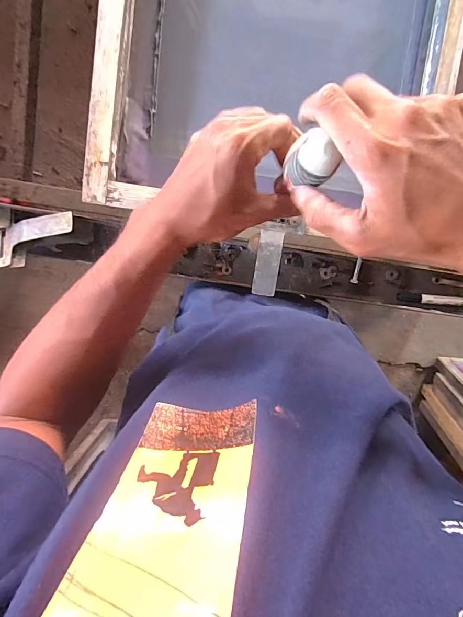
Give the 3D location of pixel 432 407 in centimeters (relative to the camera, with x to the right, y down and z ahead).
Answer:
(76.6, 37.2, 132.9)

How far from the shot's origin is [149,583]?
169 millimetres

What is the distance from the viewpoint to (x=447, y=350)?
1346 mm

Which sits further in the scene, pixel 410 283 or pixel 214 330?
pixel 410 283

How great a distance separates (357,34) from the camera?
1.473 ft

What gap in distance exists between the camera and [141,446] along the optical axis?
246 millimetres

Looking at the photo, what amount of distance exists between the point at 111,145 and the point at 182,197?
0.831 ft

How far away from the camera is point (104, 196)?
0.451m

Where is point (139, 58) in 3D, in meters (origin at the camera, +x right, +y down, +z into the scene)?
(-0.119, -0.328, 0.450)

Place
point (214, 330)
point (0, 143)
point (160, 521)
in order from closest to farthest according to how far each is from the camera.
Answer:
point (160, 521) < point (214, 330) < point (0, 143)

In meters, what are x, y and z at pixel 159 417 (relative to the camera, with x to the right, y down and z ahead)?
(-0.051, 0.077, 0.266)

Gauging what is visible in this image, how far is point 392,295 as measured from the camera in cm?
53.6

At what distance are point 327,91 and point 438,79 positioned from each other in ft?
1.174

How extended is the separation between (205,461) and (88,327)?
0.460 ft

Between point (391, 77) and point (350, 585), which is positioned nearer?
point (350, 585)

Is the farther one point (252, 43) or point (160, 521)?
point (252, 43)

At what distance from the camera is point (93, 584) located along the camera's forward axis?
0.564 feet

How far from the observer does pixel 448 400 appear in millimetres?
1256

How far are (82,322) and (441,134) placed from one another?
0.908 ft

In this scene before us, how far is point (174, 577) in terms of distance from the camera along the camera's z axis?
169mm

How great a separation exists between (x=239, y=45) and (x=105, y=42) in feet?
0.557

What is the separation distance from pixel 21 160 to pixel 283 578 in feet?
4.224

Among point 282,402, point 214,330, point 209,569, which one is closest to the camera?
point 209,569
